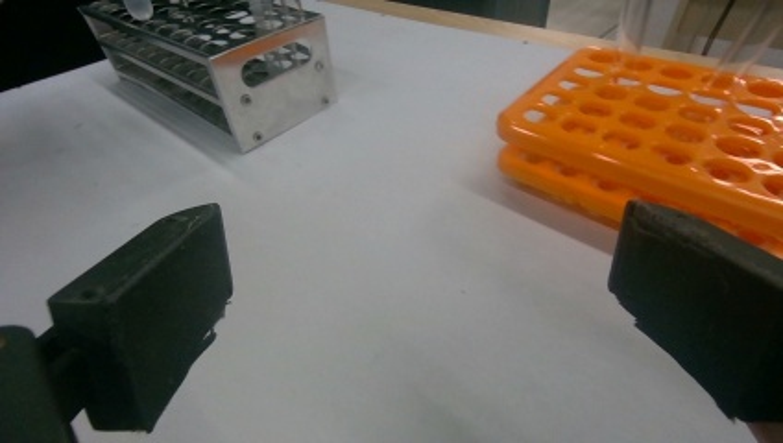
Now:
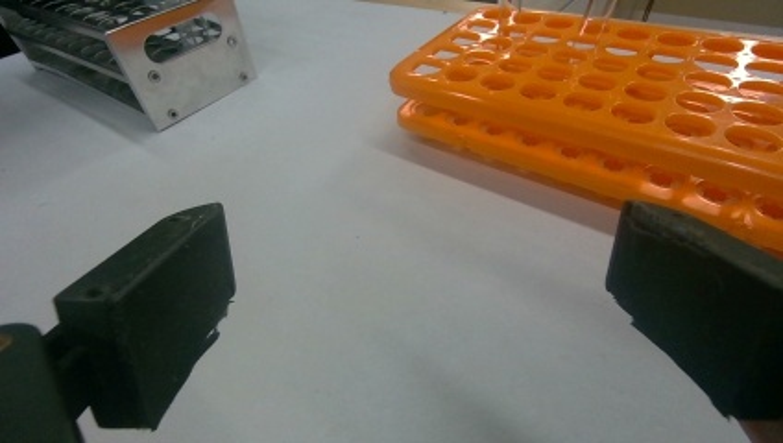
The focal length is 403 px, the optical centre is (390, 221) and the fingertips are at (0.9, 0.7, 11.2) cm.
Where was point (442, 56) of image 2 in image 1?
[548, 101]
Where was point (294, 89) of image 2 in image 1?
[377, 117]
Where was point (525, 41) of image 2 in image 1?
[638, 90]
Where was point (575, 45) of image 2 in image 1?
[697, 98]
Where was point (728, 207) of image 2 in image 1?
out of view
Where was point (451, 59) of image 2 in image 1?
[558, 105]
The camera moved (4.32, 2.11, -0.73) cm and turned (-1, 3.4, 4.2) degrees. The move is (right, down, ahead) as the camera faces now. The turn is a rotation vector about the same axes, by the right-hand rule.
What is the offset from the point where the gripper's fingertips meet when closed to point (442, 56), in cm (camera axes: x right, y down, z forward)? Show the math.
Match in image 1: (548, 101)
Lens distortion: small
Without the rotation = (548, 101) rotated by (1, -3.4, -4.2) degrees = (513, 86)
Disparity in x = 513 - 442 = 71 px
Pixels from centre = 513 - 390 = 123 px
Depth = (focal length * move right - pixels from centre * move ahead) / disparity = (403 * 4.32 - 123 * (-0.73)) / 71 = (1740.96 - (-89.79)) / 71 = 1830.75 / 71 = 25.8 cm
Right of the camera = (x - centre x) * depth / focal length = (442 - 390) * 25.8 / 403 = 3.3 cm
Down from the camera = (y - centre y) * depth / focal length = (56 - 221) * 25.8 / 403 = -10.6 cm
Offset = (right, down, depth) - fingertips = (3.3, -10.6, 25.8) - (0.9, 0.7, 11.2) = (2.4, -11.3, 14.6) cm
Between the fingers? no
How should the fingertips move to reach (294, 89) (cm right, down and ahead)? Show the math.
Match in image 1: (377, 117)
Lens distortion: small
Without the rotation = (377, 117) rotated by (1, -3.4, -4.2) degrees = (345, 111)
Disparity in x = 345 - 294 = 51 px
Pixels from centre = 345 - 390 = -45 px
Depth = (focal length * move right - pixels from centre * move ahead) / disparity = (403 * 4.32 - (-45) * (-0.73)) / 51 = (1740.96 - 32.85) / 51 = 1708.11 / 51 = 33.5 cm
Right of the camera = (x - centre x) * depth / focal length = (294 - 390) * 33.5 / 403 = -8.0 cm
Down from the camera = (y - centre y) * depth / focal length = (89 - 221) * 33.5 / 403 = -11.0 cm
Offset = (right, down, depth) - fingertips = (-8.0, -11.0, 33.5) - (0.9, 0.7, 11.2) = (-8.9, -11.7, 22.3) cm
Between the fingers? no
